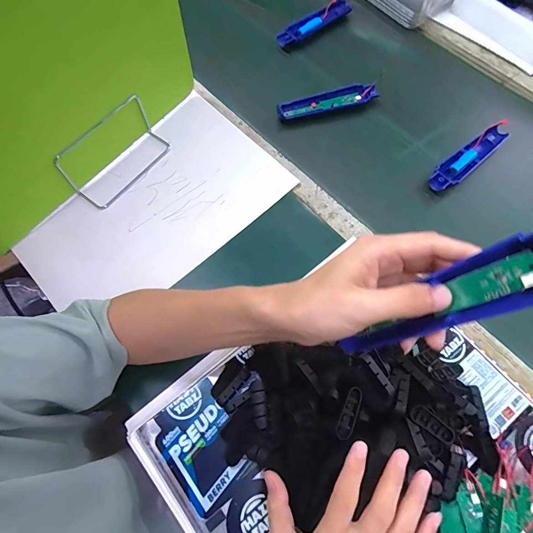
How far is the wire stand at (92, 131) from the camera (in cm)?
50.5
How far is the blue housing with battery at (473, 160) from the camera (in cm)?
55.4
